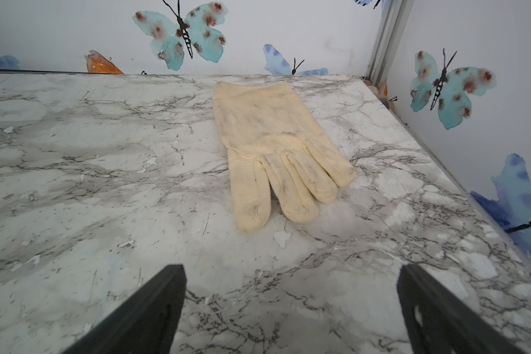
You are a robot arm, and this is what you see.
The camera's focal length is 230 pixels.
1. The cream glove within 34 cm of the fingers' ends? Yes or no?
Yes
